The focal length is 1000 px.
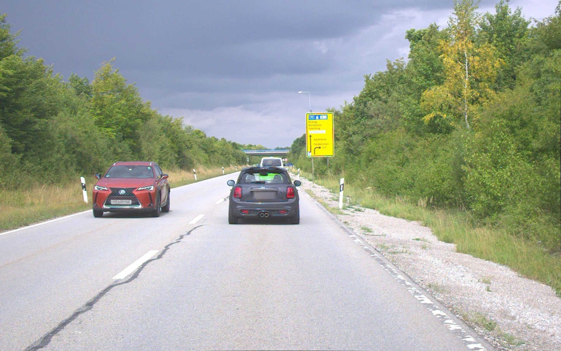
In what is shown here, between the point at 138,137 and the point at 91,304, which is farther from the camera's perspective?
the point at 138,137

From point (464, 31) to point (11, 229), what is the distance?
21.0 m

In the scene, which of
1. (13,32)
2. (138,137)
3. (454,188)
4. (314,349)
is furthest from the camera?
(138,137)

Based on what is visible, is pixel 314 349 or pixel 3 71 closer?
pixel 314 349

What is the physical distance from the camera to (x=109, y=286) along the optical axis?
11.9m

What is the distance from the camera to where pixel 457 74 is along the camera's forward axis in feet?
121

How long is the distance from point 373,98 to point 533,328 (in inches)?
2467

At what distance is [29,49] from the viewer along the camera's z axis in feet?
140

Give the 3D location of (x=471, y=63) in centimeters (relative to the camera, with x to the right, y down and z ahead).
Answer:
(700, -391, 3639)

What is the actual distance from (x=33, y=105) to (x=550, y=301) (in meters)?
34.3

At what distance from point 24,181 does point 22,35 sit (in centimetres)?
823

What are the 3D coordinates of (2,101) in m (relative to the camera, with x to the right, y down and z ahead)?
(-11.40, -2.87, 41.38)

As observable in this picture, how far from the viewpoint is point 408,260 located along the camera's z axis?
15743 mm

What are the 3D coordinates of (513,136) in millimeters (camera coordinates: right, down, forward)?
(5690, -850, 24264)

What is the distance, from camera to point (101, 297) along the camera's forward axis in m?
10.9

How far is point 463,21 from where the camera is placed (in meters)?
37.5

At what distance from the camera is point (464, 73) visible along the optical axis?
3683 cm

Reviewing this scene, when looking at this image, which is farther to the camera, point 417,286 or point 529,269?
point 529,269

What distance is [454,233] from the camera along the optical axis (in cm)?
2248

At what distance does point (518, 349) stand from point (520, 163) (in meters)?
16.3

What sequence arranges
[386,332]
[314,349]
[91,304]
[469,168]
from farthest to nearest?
[469,168] > [91,304] > [386,332] > [314,349]

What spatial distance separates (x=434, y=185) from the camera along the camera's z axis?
3195cm

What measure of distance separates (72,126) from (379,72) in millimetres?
28009
